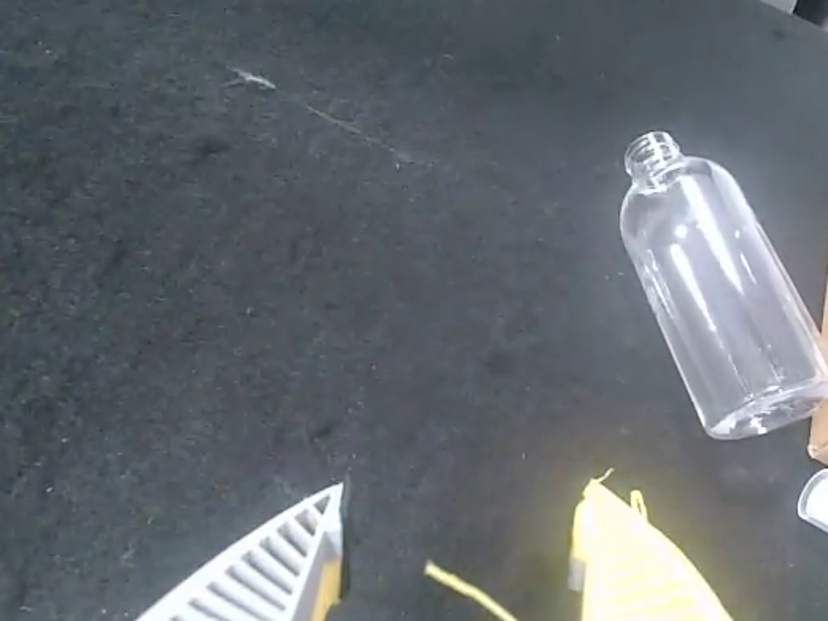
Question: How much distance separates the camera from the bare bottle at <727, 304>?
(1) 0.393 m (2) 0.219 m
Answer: (2) 0.219 m

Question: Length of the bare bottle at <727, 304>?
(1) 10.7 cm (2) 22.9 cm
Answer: (1) 10.7 cm

